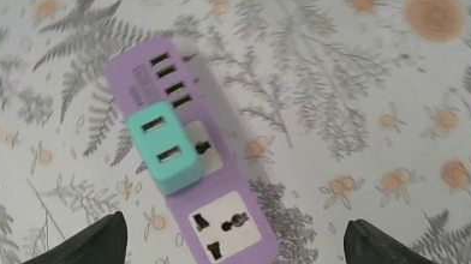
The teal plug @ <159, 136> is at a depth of 242 millimeters.
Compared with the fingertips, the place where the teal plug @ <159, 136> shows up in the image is higher.
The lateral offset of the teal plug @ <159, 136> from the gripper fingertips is 40 millimeters left.
